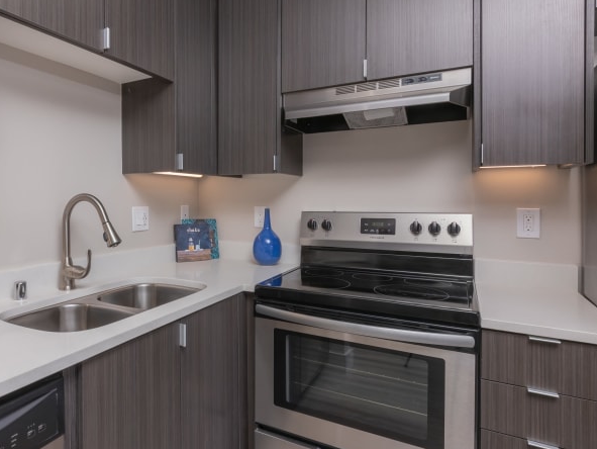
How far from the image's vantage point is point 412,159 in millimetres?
1995

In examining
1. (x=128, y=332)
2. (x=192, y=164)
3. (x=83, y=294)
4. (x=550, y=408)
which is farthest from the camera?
(x=192, y=164)

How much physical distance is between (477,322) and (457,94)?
85cm

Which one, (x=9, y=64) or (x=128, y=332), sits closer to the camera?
(x=128, y=332)

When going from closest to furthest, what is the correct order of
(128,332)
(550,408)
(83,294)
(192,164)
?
(128,332), (550,408), (83,294), (192,164)

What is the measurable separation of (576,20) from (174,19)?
5.11 feet

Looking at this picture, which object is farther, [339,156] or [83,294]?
[339,156]

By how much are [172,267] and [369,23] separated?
151 centimetres

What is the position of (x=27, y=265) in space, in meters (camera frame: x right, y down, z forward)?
(-1.04, 0.15, 1.47)

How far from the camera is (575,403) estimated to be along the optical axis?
4.19 ft

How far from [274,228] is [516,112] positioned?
1295 mm

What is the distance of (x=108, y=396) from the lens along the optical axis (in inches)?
42.2

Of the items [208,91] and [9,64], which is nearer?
[9,64]

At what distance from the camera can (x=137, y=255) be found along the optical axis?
1.98 metres

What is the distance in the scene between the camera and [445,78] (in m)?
1.62

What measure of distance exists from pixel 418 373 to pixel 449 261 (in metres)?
0.59

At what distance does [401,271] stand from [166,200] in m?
1.30

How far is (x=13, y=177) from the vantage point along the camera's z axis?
1407 millimetres

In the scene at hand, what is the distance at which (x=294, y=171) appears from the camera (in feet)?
7.01

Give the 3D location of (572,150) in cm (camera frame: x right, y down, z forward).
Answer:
(95, -27, 148)

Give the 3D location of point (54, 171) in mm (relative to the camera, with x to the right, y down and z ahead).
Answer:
(-1005, -219, 1558)

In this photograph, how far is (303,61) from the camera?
1847 mm

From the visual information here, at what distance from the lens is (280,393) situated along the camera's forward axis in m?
1.65
